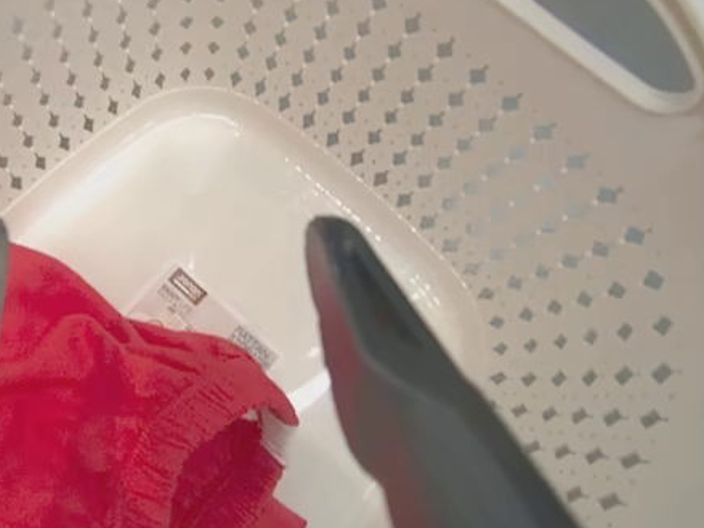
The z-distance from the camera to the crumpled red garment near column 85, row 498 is 21.9 cm.
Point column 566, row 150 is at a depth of 24.0 cm.
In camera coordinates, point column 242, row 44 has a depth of 29.1 cm.
